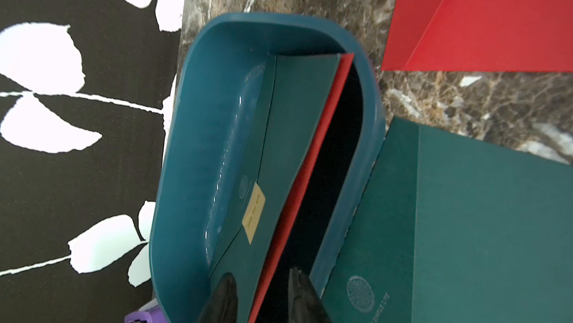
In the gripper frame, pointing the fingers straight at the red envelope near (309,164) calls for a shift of 23 millimeters right and 31 millimeters up.
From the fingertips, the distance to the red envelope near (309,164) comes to 52 millimeters.
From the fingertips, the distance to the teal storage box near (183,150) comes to 151 millimeters.
